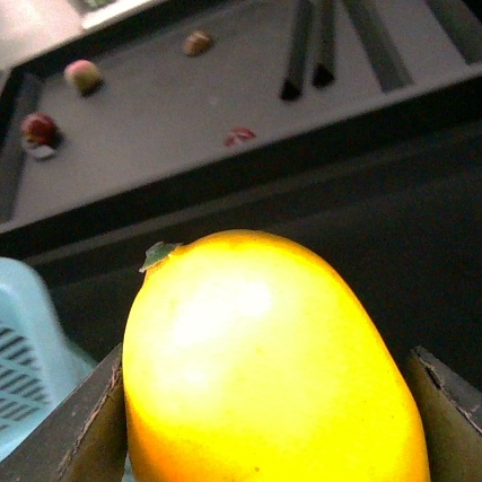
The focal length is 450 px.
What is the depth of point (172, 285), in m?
0.085
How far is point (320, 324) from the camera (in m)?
0.079
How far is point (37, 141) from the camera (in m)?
1.097
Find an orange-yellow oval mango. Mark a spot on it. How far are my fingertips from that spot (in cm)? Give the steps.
Where the fingertips would meet: at (271, 362), depth ≈ 10.0 cm
Orange-yellow oval mango: at (259, 393), depth ≈ 7.4 cm
Ahead = object depth − fingertip depth = 7.4 − 10.0 = -2.6 cm
Right of the fingertips ≈ -0.4 cm
Down from the fingertips ≈ -0.1 cm
Total distance = √(ahead² + right² + down²) = √((-2.6)² + (-0.4)² + (-0.1)²) = 2.6 cm
